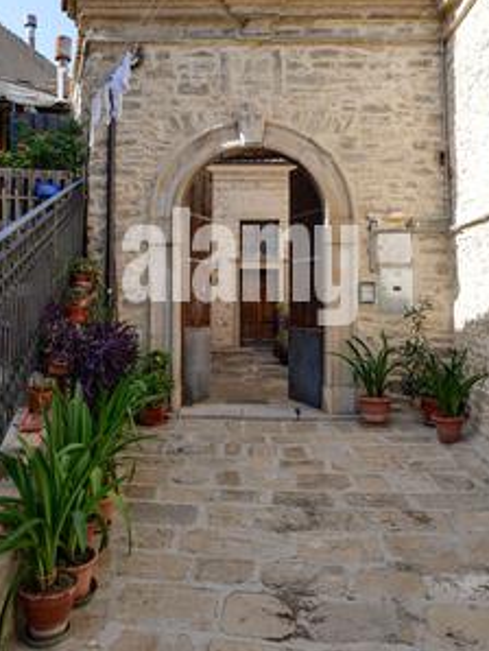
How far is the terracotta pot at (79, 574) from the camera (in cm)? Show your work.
Edges: (87, 550), (86, 602)
True size ≈ 23.9 cm
Apparent size = √((87 - 86)² + (602 - 550)²) = 52 px
Focal length ≈ 500 px
Distance = focal length × true size / apparent size = 500 × 23.9 / 52 = 229.8 cm
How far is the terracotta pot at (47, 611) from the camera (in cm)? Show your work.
Edges: (72, 579), (31, 643)
True size ≈ 31.8 cm
Apparent size = √((72 - 31)² + (643 - 579)²) = 76 px
Distance = focal length × true size / apparent size = 500 × 31.8 / 76 = 209.2 cm
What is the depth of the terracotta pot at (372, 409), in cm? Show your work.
Edges: (358, 410), (391, 410)
True size ≈ 35.0 cm
Apparent size = 391 - 358 = 33 px
Distance = focal length × true size / apparent size = 500 × 35.0 / 33 = 530.3 cm
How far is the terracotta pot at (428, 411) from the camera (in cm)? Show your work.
Edges: (428, 396), (428, 426)
True size ≈ 31.2 cm
Apparent size = 426 - 396 = 30 px
Distance = focal length × true size / apparent size = 500 × 31.2 / 30 = 520.0 cm
